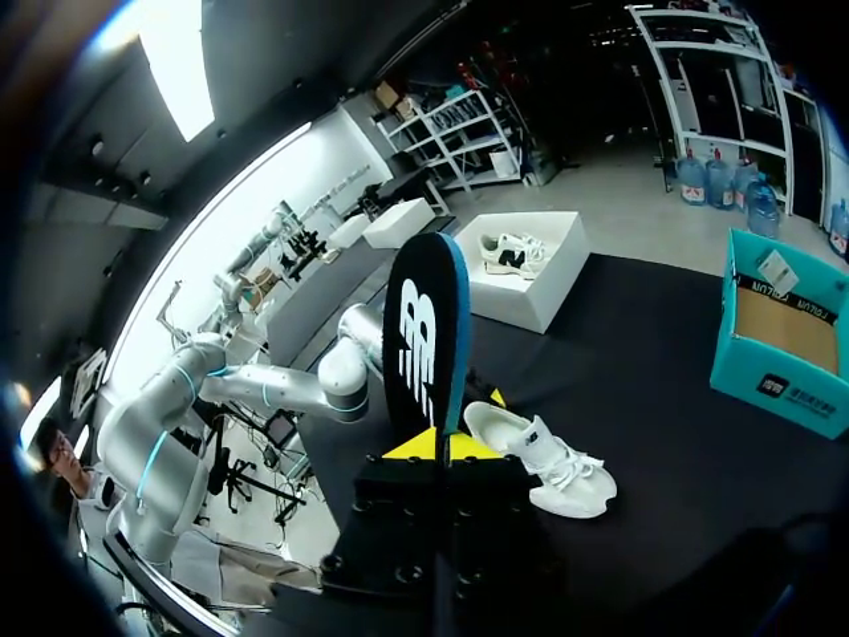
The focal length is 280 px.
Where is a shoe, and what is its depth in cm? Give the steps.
Pixel: (508, 252)
Opposite edges: (511, 273), (514, 235)
Size in the image = √((514 − 511)² + (273 − 235)²) = 38 px
True size ≈ 11.0 cm
Distance from the camera = focal length × true size / size in the image = 280 × 11.0 / 38 = 81.1 cm
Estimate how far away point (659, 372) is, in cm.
40.4
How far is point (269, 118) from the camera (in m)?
2.868
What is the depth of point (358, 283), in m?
1.470
